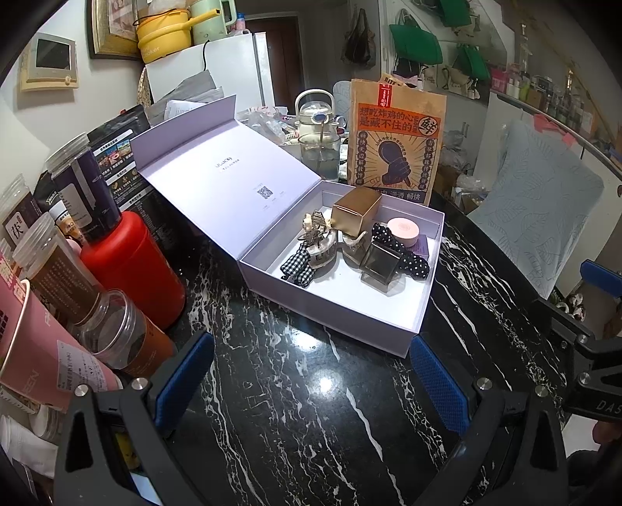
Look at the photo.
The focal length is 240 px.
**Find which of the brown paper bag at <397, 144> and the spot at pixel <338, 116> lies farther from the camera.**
The spot at pixel <338, 116>.

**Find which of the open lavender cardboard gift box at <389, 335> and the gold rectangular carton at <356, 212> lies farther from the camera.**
The gold rectangular carton.

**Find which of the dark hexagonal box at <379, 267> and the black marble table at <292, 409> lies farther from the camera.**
The dark hexagonal box.

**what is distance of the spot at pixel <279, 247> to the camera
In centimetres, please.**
Approx. 35.8 cm.

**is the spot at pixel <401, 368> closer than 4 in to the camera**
No.

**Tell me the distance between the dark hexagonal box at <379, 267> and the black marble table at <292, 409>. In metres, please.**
Approx. 0.199 m.

